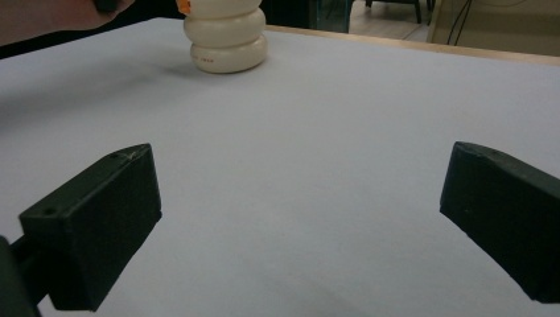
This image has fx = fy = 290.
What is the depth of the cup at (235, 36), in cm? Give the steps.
True size ≈ 9.5 cm
Edges: (188, 36), (264, 36)
Size in the image = 264 - 188 = 76 px
Distance from the camera = focal length · true size / size in the image = 290 · 9.5 / 76 = 36.2 cm
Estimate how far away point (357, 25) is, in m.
3.034
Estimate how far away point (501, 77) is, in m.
0.304
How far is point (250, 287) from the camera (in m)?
0.143
